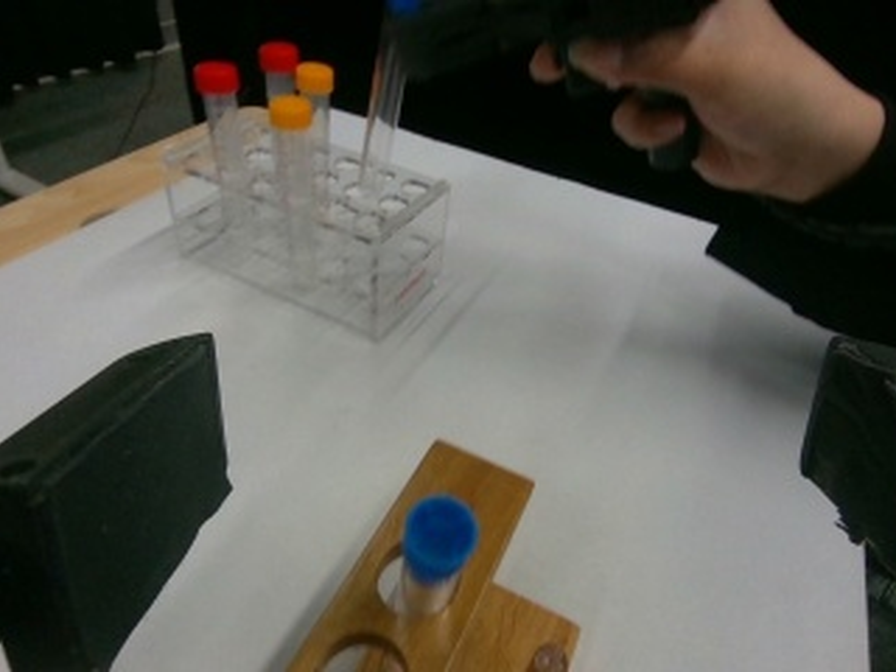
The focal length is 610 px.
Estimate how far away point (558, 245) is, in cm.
46.2
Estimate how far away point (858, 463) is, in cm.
7.9
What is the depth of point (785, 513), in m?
0.295
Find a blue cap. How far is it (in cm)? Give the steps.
Pixel: (441, 522)
Endpoints: (441, 497), (441, 581)
Size in pixels = 581 − 497 = 84 px
Real size ≈ 1.8 cm
Depth = focal length × real size / size in pixels = 610 × 1.8 / 84 = 13.1 cm
